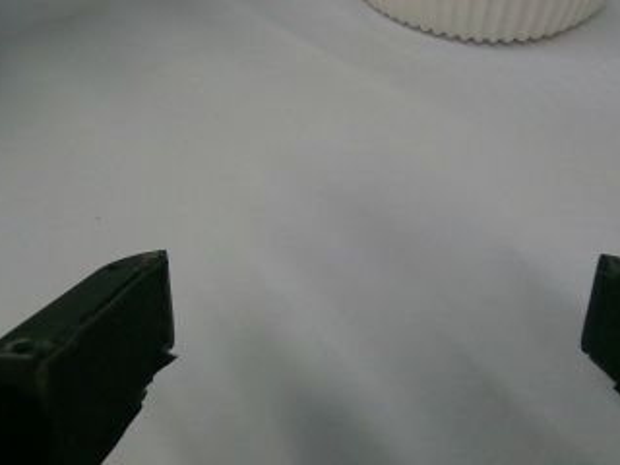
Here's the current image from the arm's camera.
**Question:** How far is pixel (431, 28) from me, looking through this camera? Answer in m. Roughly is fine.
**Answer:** approximately 0.21 m

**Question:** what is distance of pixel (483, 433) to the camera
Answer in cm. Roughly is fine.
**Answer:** approximately 11 cm

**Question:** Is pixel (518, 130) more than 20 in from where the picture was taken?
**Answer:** no

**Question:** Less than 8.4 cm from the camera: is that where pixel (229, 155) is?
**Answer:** no

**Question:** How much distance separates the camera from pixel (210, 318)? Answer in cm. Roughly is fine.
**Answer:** approximately 14 cm

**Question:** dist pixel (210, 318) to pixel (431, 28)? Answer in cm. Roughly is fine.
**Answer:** approximately 18 cm

